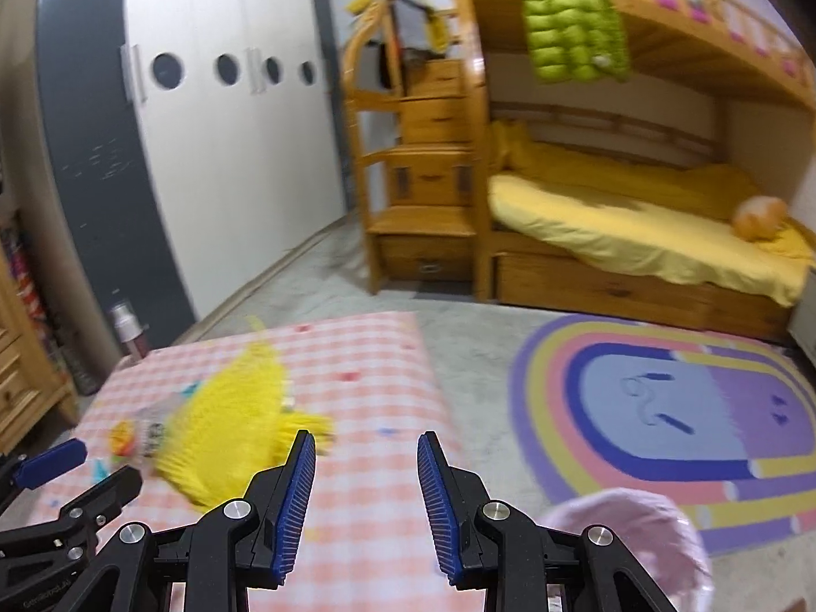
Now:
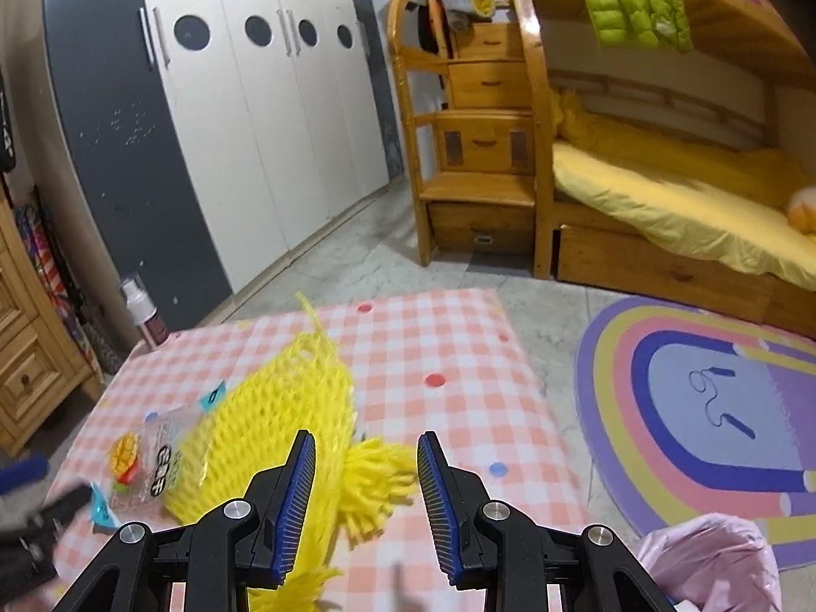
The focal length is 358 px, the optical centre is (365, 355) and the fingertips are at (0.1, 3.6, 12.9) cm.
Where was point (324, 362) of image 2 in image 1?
[271, 366]
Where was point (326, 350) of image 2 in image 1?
[272, 356]
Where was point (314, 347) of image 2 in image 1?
[262, 353]
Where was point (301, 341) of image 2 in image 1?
[252, 349]
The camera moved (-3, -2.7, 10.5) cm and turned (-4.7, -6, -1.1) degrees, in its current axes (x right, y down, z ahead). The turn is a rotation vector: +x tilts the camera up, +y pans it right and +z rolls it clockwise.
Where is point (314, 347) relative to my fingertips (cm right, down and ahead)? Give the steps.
In image 1: (262, 353)
Lens distortion: small
Corrected for the turn = (262, 353) rotated by (4.7, 6, 1.1) degrees = (302, 322)
Parallax in y = 322 - 347 = -25 px
Pixels from centre = 322 - 355 = -33 px
Depth = (focal length * move down - pixels from centre * move ahead) / parallax = (358 * (-2.7) - (-33) * 10.5) / (-25) = (-966.6 - (-346.5)) / (-25) = -620.1 / (-25) = 24.8 cm
Right of the camera = (x - centre x) * depth / focal length = (314 - 365) * 24.8 / 358 = -3.5 cm
Down from the camera = (y - centre y) * depth / focal length = (347 - 355) * 24.8 / 358 = -0.6 cm
Offset = (right, down, depth) - fingertips = (-3.5, -0.6, 24.8) - (0.1, 3.6, 12.9) = (-3.6, -4.2, 11.9) cm
Between the fingers? no
